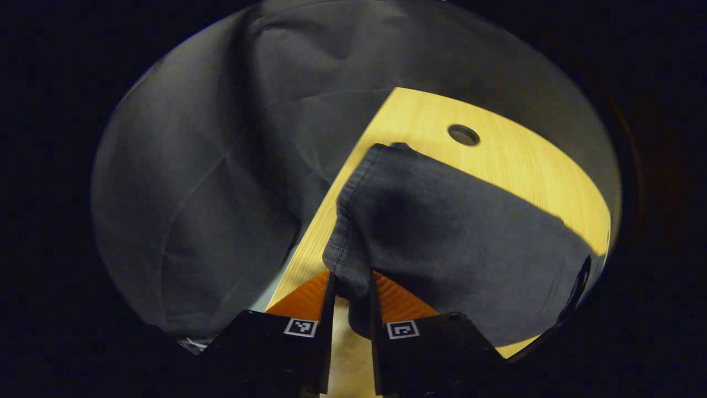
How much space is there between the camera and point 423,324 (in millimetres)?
53

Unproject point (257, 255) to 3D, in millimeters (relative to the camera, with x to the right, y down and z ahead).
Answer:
(-388, 241, 617)

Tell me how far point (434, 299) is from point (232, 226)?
55.9cm

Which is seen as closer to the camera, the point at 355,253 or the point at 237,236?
the point at 355,253

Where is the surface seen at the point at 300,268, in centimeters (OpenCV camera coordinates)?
(-4.7, 6.8, 14.5)

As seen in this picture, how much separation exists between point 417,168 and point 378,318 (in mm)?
146

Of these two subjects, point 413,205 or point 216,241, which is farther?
point 216,241

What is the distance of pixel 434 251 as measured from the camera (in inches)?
5.05

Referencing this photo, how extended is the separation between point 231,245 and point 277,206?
234mm

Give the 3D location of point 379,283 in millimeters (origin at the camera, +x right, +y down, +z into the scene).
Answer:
(18, 61, 105)

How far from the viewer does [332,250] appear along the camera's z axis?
0.135 m

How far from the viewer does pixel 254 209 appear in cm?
51.0

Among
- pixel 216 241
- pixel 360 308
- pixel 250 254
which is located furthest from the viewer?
pixel 250 254

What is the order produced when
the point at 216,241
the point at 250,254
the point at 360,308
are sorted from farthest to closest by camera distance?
1. the point at 250,254
2. the point at 216,241
3. the point at 360,308

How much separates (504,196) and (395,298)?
159 millimetres

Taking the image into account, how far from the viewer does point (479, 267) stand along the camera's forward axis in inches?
4.63

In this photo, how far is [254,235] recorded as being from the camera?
0.558 m

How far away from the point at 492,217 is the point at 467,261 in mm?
55

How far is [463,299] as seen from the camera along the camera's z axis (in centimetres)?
11.1

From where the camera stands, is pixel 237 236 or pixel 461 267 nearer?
pixel 461 267

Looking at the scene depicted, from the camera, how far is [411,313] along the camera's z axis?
0.221 feet

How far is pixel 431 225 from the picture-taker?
137 millimetres

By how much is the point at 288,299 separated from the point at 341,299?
2.33 inches
